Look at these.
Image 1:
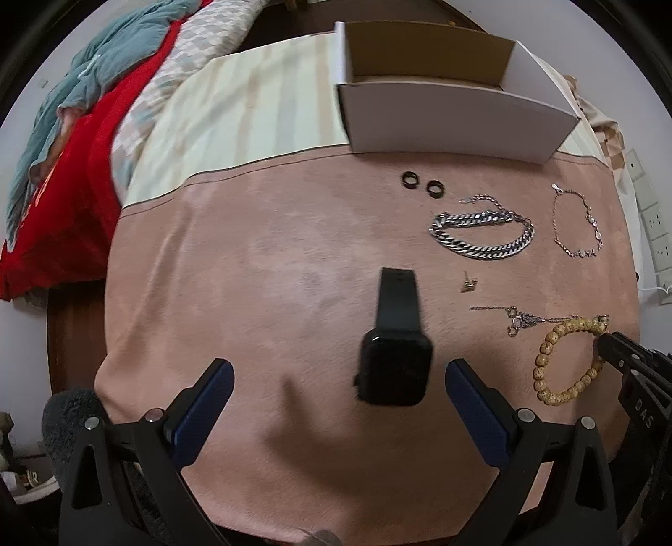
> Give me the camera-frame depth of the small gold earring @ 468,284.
15.1cm
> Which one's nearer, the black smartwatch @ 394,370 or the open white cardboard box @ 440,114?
The black smartwatch
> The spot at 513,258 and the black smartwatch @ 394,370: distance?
12.2cm
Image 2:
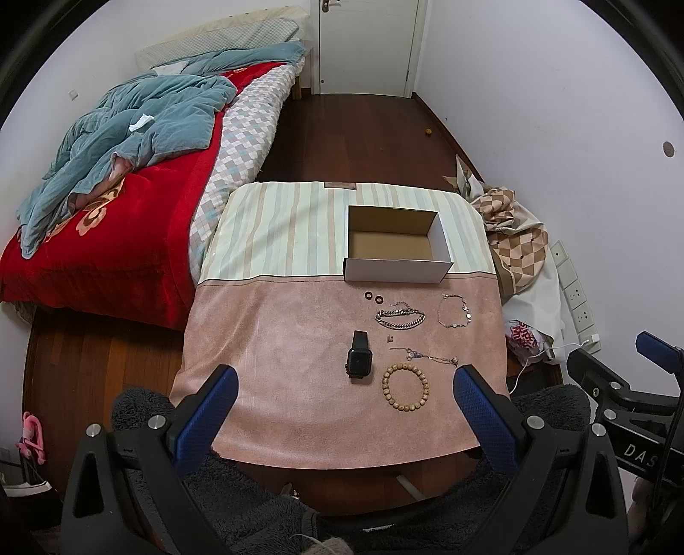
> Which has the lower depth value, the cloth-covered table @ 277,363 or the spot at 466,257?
The cloth-covered table @ 277,363
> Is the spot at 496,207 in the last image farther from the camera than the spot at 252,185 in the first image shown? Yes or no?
Yes
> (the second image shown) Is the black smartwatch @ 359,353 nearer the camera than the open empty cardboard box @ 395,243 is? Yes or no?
Yes
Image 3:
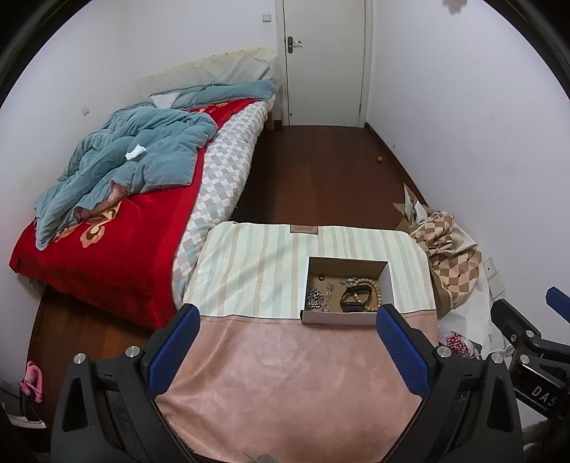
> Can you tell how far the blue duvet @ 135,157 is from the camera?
66.8cm
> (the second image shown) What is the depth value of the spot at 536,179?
81.1cm
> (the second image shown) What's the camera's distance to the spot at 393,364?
39.1cm
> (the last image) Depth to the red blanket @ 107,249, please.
48.9cm
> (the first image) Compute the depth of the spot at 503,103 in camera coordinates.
10.9cm
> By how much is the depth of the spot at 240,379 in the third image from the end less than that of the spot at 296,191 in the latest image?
124.4cm
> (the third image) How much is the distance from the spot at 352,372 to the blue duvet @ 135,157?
98.6cm
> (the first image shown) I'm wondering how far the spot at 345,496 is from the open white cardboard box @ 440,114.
26.8cm
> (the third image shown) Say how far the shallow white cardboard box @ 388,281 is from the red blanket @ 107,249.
75.2cm
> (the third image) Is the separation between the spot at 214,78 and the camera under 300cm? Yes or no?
Yes
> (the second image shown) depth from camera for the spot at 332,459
31.6cm
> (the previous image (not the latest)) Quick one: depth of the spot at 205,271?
45.1cm
